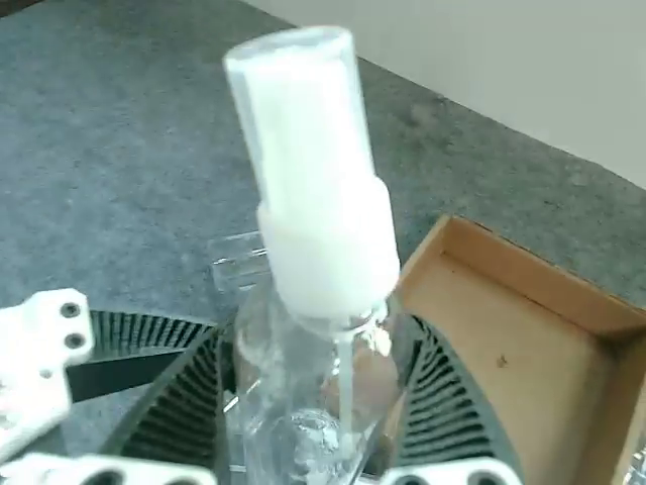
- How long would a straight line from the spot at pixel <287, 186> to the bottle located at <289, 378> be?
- about 4.5 cm
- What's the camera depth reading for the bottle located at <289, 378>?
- about 10.1 cm
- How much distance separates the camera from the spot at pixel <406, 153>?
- about 41.6 cm
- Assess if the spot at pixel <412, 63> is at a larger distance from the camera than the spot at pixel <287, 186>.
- yes
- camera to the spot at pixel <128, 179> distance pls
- about 38.5 cm
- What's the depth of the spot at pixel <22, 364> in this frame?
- about 10.8 cm
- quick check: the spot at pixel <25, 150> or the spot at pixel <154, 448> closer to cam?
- the spot at pixel <154, 448>
